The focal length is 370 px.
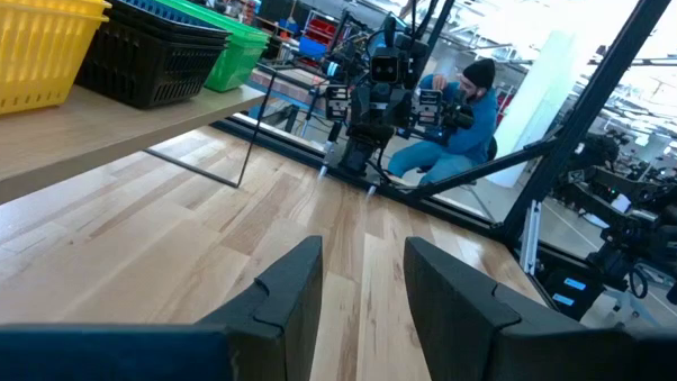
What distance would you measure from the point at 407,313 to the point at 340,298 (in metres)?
0.086

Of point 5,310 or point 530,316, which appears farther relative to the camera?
point 5,310

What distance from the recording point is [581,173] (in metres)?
0.793

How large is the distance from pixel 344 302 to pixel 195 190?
0.255 meters

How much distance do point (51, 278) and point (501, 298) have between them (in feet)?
1.115

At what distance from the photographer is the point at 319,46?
2.022 meters

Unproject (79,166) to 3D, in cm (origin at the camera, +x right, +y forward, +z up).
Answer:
(-13.0, 18.0, 1.2)

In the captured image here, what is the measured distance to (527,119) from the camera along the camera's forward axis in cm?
374.1

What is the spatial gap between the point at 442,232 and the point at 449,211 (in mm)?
84

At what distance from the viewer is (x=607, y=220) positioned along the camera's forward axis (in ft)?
2.507

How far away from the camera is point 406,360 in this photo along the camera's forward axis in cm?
35.2

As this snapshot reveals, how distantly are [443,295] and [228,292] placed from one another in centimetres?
30.5

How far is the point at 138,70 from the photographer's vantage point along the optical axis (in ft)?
0.800

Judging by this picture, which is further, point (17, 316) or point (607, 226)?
point (607, 226)

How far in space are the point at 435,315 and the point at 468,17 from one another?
167.94 inches

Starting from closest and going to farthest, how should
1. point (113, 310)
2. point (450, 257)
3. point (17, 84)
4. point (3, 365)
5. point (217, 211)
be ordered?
1. point (3, 365)
2. point (450, 257)
3. point (17, 84)
4. point (113, 310)
5. point (217, 211)

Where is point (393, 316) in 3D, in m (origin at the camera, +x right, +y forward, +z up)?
(0.061, 0.407, -0.141)

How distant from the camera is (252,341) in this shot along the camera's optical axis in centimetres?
4.1

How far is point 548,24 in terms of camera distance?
3.534 meters

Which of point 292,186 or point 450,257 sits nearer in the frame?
point 450,257

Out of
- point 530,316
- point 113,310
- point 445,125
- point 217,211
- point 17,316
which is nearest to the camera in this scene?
point 530,316

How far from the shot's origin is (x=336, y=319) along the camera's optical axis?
0.369 meters

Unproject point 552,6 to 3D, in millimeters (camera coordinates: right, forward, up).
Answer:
(2081, 3515, 1793)
